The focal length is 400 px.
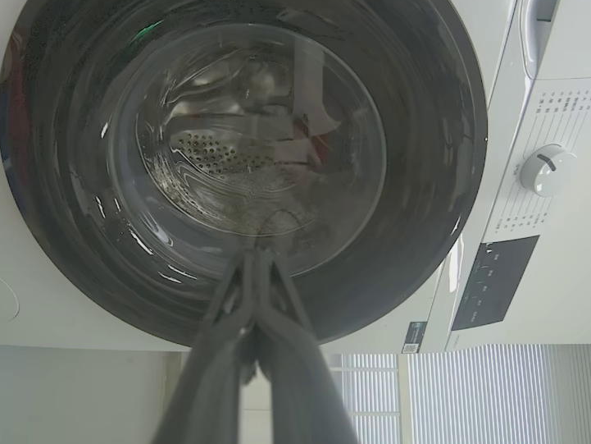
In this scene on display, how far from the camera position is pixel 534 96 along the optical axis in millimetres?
431

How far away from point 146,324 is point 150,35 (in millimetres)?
343

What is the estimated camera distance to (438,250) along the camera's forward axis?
46.5cm

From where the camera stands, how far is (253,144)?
0.48 meters

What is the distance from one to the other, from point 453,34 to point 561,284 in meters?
0.42

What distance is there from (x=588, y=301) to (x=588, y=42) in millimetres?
401

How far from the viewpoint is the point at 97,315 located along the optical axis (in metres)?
0.57

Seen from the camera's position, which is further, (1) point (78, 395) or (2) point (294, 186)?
(1) point (78, 395)

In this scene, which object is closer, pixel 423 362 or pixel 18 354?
pixel 18 354

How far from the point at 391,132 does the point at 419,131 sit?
28 mm

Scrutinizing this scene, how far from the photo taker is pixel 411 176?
17.41 inches

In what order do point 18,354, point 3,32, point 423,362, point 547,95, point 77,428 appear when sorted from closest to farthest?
1. point 3,32
2. point 547,95
3. point 18,354
4. point 77,428
5. point 423,362

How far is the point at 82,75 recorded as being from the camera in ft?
1.22

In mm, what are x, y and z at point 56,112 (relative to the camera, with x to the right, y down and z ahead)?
(-235, -108, 383)

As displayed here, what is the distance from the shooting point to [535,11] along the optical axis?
384 millimetres

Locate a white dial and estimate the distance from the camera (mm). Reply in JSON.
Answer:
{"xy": [546, 171], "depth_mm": 468}

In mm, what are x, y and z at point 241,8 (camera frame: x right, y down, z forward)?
(-50, -196, 371)

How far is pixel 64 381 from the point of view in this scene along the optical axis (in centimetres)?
92.1
